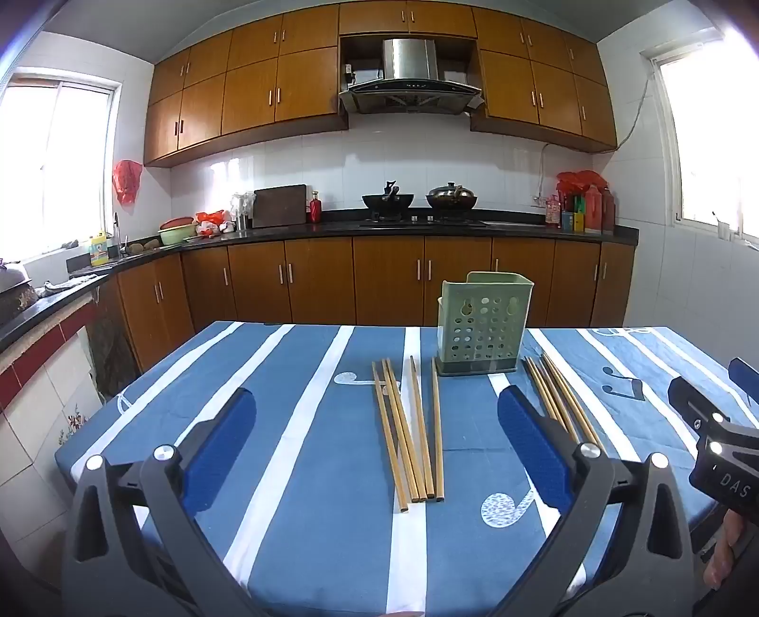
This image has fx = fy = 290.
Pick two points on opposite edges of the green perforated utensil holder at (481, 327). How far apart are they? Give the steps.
True span ≈ 15.6 cm
Opposite edges: (482, 374), (487, 271)
Span in the image = √((487 − 482)² + (374 − 271)²) = 103 px
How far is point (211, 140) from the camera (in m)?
1.492
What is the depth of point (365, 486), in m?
0.234
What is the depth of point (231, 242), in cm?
150.7
